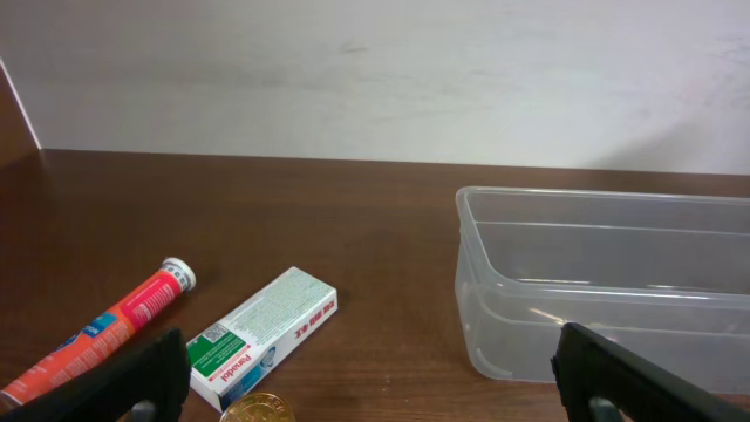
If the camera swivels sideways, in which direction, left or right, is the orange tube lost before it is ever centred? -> Right
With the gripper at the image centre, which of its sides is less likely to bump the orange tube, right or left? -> Right
